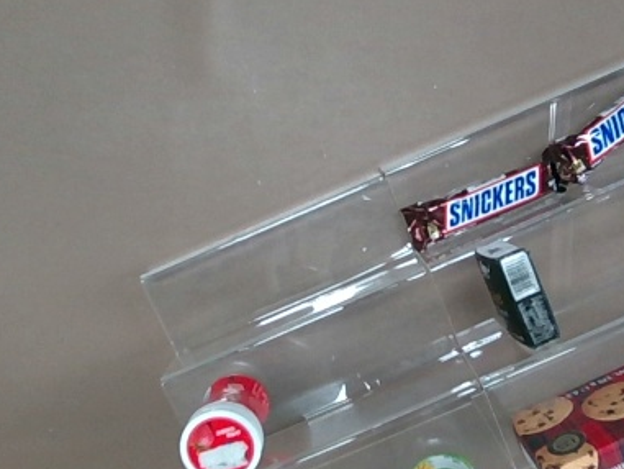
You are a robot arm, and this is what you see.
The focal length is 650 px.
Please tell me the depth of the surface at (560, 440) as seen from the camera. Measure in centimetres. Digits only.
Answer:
38.3
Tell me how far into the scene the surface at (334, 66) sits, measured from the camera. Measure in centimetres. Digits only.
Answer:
56.8
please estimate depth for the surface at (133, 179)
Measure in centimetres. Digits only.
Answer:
57.9
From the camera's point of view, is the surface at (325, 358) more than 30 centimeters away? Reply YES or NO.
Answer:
YES
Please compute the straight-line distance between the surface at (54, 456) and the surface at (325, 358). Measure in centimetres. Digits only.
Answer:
25.9
